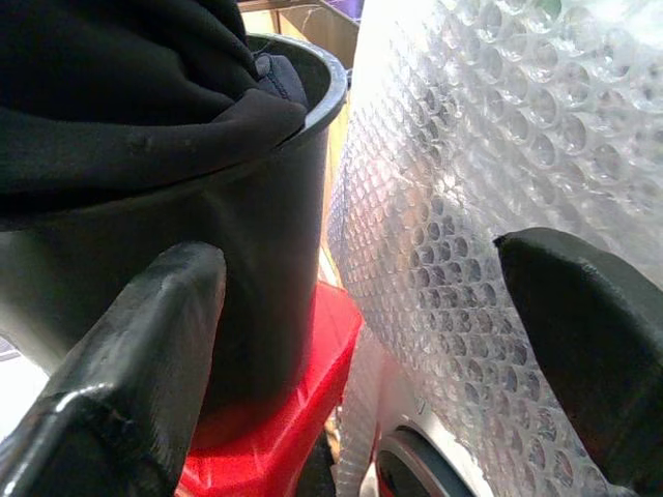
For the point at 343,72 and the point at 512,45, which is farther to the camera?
the point at 343,72

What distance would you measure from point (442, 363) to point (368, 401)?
264 millimetres

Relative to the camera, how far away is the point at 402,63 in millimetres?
172

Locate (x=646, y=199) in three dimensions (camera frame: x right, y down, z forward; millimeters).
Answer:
(64, -9, 84)

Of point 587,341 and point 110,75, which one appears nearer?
point 587,341

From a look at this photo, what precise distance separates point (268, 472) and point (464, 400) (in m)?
0.266

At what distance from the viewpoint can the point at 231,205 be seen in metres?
0.191

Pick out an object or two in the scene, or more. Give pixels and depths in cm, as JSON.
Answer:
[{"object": "bubble wrap", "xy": [465, 155], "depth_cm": 13.7}, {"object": "bucket wall", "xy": [258, 208], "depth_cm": 21.0}]

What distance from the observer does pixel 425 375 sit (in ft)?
0.639

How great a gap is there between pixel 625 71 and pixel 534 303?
50 millimetres

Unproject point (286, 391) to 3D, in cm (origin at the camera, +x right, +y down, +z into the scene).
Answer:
(-4.3, 14.2, 40.3)

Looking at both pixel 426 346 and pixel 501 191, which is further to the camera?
pixel 426 346

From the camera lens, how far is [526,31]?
99 mm

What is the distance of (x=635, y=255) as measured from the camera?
3.49 inches

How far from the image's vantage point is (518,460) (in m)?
0.138

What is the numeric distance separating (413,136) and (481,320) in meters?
0.078

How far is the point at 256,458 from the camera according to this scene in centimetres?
37.0

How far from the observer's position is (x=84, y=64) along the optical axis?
0.137 m
